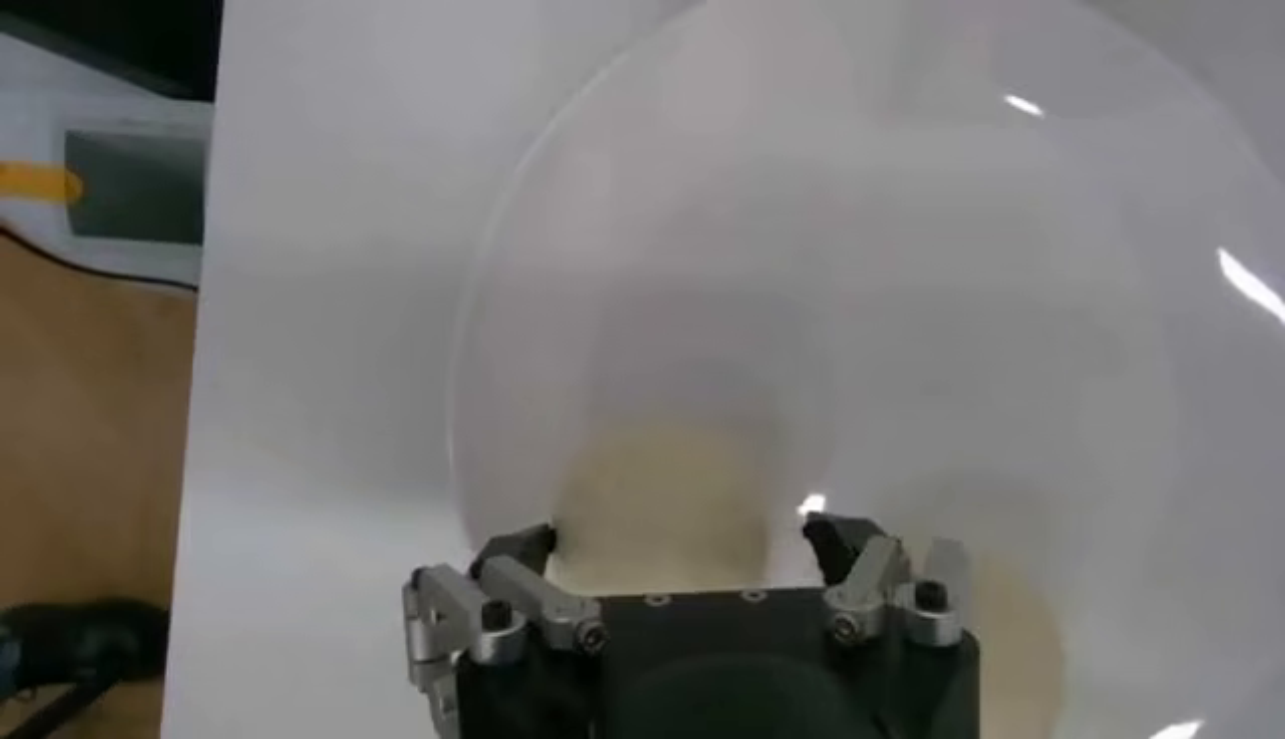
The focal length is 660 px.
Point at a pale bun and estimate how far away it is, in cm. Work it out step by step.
Position in the image: (673, 493)
Edges: (555, 508), (769, 508)
Apparent span = 769 − 555 = 214 px
Actual span ≈ 7.9 cm
Distance from the camera = focal length × actual span / apparent span = 660 × 7.9 / 214 = 24.4 cm
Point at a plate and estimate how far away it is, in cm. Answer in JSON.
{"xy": [844, 241], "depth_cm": 24.8}
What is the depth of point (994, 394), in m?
0.249
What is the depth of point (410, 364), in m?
0.252
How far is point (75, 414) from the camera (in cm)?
99.5
